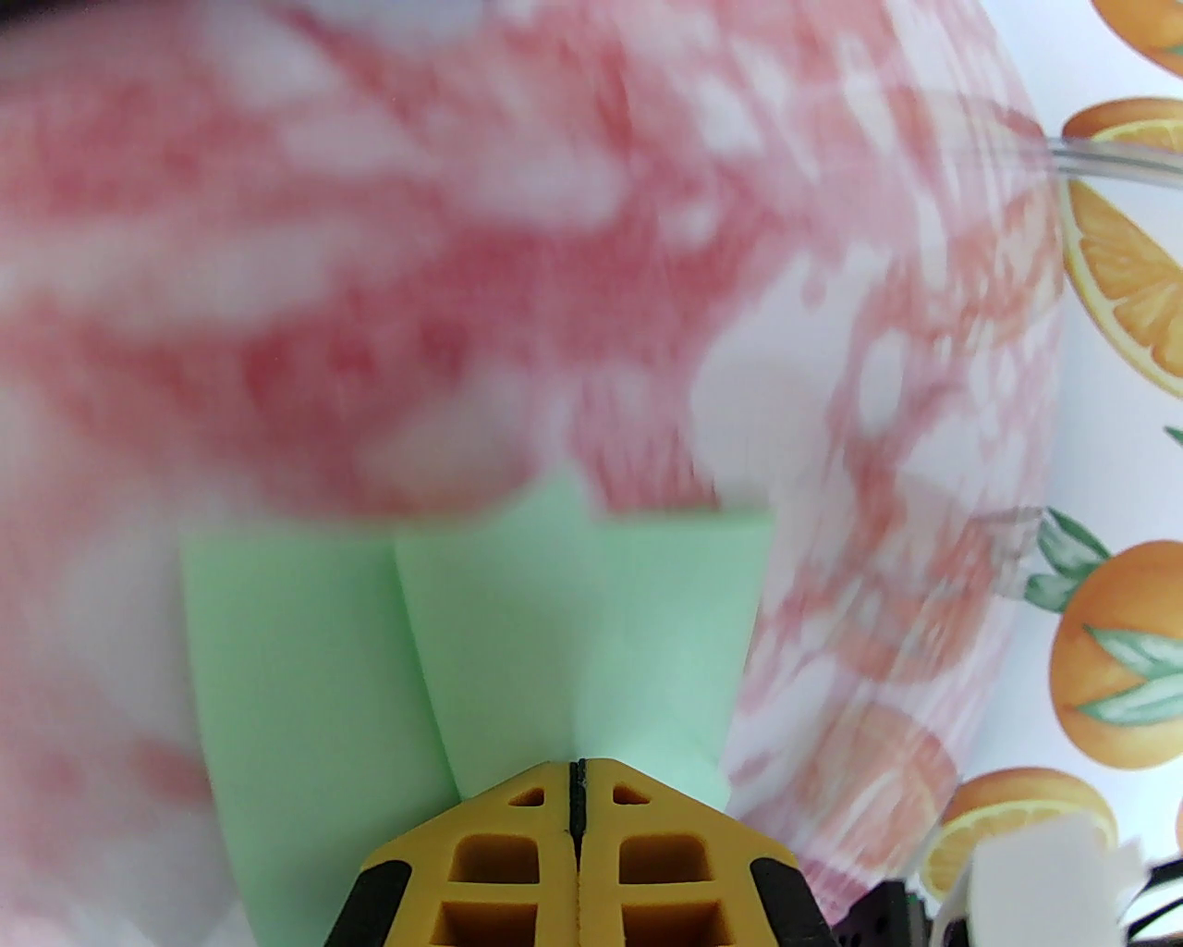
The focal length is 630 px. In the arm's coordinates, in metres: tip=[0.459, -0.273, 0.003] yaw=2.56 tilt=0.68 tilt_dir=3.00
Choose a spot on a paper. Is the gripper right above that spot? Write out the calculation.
Paper: at (518, 629)
Spot straight below the gripper: (541, 765)
Gap right in the picture ≈ -0.004 m
Gap up in the picture ≈ 0.026 m
Picture right, in the arm's axes = (cos(yaw), sin(yaw)) = (cos(2.56), sin(2.56)) = (-0.836, 0.549)
Picture up, in the arm's axes = (-sin(yaw), cos(yaw)) = (-0.549, -0.836)
Move = gap right × picture right + gap up × picture up = -0.004 × (-0.836, 0.549) + 0.026 × (-0.549, -0.836) = (-0.011, -0.024) m
New position = tip + move = (0.459, -0.273) + (-0.011, -0.024) = (0.448, -0.297) m
Length of the move = √((-0.011)² + (-0.024)²) = 0.026 m
Lined up (within 0.02 m)? 0.026 ≥ 0.02, so no
